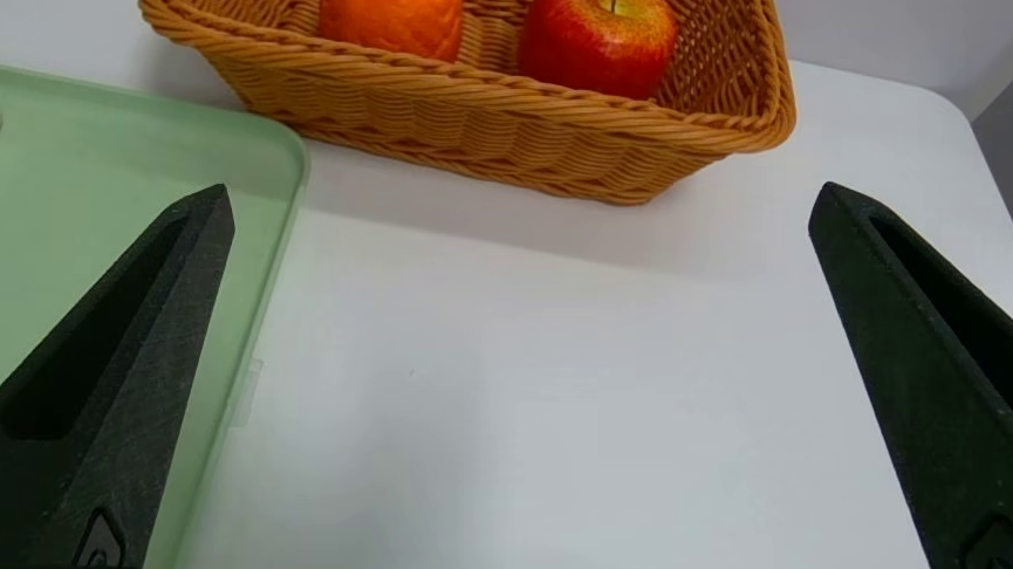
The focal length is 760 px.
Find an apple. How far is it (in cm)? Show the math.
Pixel: (601, 21)
Opposite edges: (527, 12), (673, 45)
Size in pixels = √((673 − 527)² + (45 − 12)²) = 150 px
Actual size ≈ 7.4 cm
Distance = focal length × actual size ÷ size in pixels = 760 × 7.4 ÷ 150 = 37.5 cm
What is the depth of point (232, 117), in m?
0.383
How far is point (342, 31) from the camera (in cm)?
36.2
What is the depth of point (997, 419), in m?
0.075
